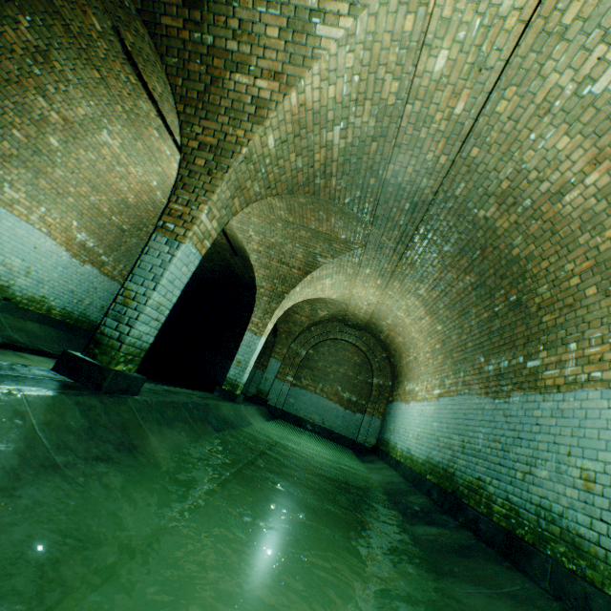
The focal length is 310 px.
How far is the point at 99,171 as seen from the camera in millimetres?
7043

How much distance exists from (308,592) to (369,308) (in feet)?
28.3

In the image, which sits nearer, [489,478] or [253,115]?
[253,115]

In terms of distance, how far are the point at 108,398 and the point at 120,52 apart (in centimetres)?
498

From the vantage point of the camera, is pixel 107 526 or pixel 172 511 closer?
pixel 107 526

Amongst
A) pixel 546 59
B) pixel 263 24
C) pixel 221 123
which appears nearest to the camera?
pixel 546 59

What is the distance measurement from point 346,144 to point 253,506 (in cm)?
468

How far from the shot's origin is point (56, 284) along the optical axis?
25.1 ft

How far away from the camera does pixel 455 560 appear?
3160 millimetres

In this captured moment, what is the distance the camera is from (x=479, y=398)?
5.08m

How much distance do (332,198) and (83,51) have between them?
461 cm

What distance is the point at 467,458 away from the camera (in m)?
4.84

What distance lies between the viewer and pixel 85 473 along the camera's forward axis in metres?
2.03

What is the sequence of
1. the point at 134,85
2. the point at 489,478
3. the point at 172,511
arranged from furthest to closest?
the point at 134,85, the point at 489,478, the point at 172,511

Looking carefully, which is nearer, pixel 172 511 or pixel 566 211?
pixel 172 511

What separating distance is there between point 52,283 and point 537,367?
32.7 ft

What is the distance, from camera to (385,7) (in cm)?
289

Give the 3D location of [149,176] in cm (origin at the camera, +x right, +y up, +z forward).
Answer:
(-384, 319, 752)

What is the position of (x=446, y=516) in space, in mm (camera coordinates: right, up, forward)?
(2009, -3004, 4359)

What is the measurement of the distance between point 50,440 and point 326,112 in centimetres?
427

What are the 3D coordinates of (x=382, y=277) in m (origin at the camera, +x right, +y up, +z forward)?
(1.98, 0.72, 7.86)

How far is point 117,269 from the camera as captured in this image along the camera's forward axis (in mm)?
9273

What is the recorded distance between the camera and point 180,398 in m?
4.84
